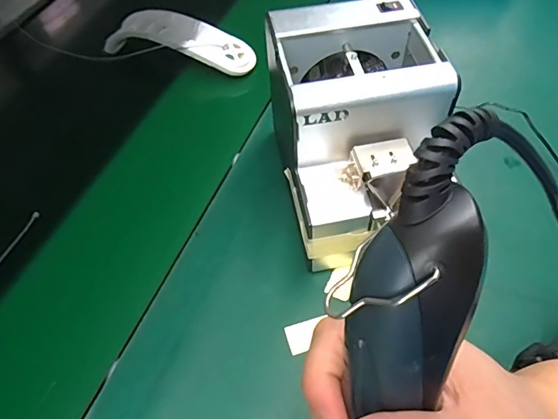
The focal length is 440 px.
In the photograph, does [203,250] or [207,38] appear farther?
[207,38]

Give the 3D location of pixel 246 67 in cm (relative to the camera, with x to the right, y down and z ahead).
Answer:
(-4.0, -17.5, 55.1)

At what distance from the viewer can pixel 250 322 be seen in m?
0.37

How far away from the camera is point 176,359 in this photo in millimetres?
351

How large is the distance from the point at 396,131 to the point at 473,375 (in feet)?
0.72

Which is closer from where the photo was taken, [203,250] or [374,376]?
[374,376]

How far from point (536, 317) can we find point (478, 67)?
1.066ft

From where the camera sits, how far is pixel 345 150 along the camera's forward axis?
35.3cm

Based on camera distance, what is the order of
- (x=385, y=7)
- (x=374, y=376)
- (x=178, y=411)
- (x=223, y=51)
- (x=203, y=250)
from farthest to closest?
(x=223, y=51) → (x=203, y=250) → (x=385, y=7) → (x=178, y=411) → (x=374, y=376)

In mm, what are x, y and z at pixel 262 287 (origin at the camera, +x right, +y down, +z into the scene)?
(-14, 68, 384)

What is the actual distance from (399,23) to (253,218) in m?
0.21

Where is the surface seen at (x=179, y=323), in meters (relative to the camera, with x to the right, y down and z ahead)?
(-0.082, 0.094, 0.369)

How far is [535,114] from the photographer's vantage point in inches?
18.84

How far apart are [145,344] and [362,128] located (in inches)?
9.60

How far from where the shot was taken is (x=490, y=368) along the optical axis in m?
0.18

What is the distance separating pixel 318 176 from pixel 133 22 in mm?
367

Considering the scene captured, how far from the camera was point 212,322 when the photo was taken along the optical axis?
14.56 inches

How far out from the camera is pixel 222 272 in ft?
1.30

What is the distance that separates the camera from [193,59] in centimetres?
55.8

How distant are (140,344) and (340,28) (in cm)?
30.4

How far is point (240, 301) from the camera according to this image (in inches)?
14.96

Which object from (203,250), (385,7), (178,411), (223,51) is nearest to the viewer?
(178,411)

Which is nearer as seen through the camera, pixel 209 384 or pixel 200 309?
pixel 209 384
